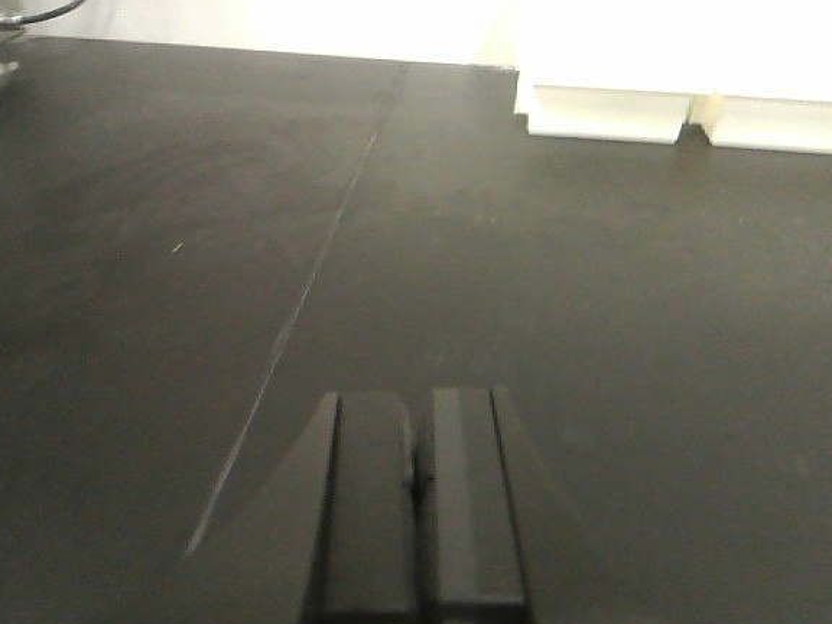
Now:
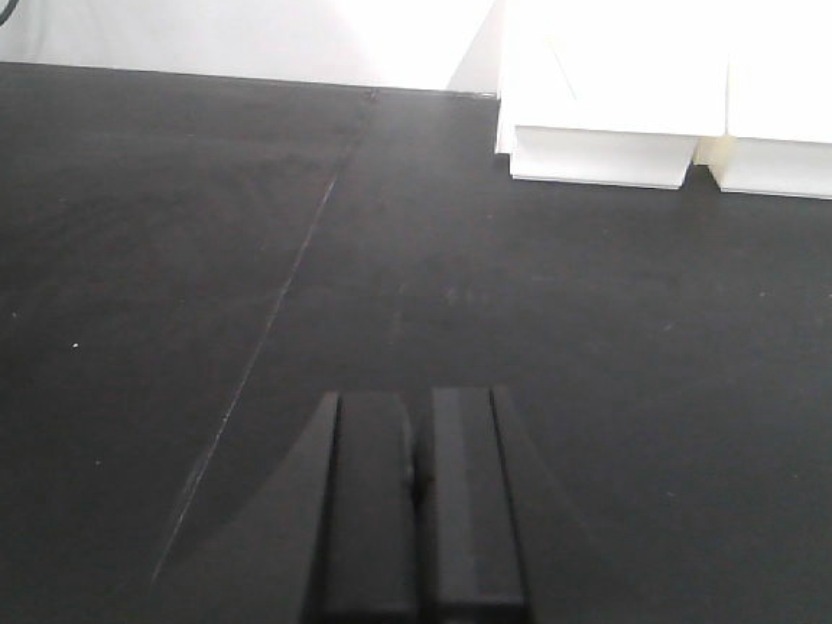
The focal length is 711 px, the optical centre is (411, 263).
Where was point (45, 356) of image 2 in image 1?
[152, 253]
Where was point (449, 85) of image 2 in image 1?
[473, 61]
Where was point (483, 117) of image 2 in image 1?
[503, 86]
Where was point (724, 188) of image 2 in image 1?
[714, 143]
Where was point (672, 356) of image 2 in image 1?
[659, 263]
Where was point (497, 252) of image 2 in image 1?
[516, 188]
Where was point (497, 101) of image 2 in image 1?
[515, 73]
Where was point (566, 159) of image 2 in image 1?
[577, 116]
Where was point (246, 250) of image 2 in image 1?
[304, 184]
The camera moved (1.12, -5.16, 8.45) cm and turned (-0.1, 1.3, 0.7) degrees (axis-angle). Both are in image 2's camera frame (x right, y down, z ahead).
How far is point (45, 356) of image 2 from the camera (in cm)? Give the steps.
Match in image 1: (152, 253)
Lens distortion: small
Without the rotation = (152, 253) rotated by (0.1, -1.3, -0.7) degrees = (133, 255)
Parallax in y = 255 - 356 = -101 px
Pixels from centre = 255 - 263 = -8 px
Depth = (focal length * move down - pixels from centre * move ahead) / parallax = (711 * (-5.16) - (-8) * 8.45) / (-101) = (-3668.76 - (-67.6)) / (-101) = -3601.16 / (-101) = 35.7 cm
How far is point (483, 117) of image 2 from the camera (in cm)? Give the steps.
Match in image 1: (503, 86)
Lens distortion: small
Without the rotation = (503, 86) rotated by (0.1, -1.3, -0.7) degrees = (485, 84)
Parallax in y = 84 - 117 = -33 px
Pixels from centre = 84 - 263 = -179 px
Depth = (focal length * move down - pixels from centre * move ahead) / parallax = (711 * (-5.16) - (-179) * 8.45) / (-33) = (-3668.76 - (-1512.55)) / (-33) = -2156.21 / (-33) = 65.3 cm
